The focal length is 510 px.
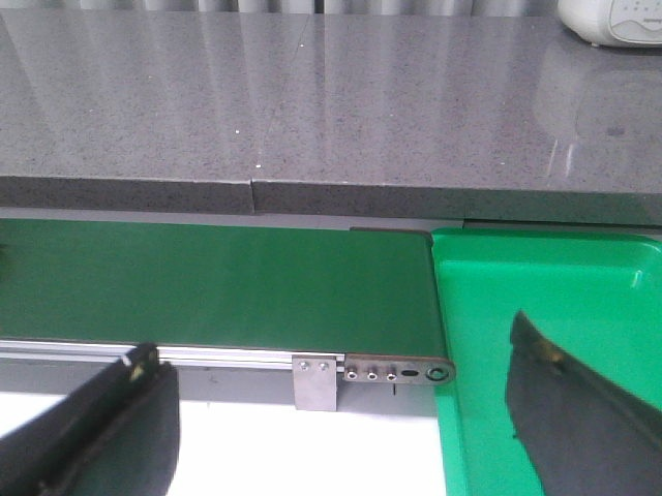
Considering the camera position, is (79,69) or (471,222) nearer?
(471,222)

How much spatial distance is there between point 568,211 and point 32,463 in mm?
537

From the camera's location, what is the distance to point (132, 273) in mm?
447

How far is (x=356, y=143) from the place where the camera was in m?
0.587

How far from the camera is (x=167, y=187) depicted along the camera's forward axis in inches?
20.82

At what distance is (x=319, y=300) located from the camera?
423 mm

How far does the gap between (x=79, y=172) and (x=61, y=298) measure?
0.547 ft

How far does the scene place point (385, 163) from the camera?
55.0 centimetres

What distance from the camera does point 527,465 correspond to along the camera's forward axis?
38.7 cm

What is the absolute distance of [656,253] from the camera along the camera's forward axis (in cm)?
53.4

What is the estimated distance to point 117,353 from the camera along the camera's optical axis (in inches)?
15.37

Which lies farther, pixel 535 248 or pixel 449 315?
pixel 535 248

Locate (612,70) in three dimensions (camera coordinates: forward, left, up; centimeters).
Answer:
(77.0, -42.7, 24.8)

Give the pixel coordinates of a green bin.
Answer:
(560,342)

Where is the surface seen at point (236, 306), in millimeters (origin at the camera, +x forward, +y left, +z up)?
(417, 75, -58)

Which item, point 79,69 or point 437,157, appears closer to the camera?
point 437,157

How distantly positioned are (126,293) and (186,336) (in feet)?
0.246

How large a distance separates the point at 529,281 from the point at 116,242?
0.418m
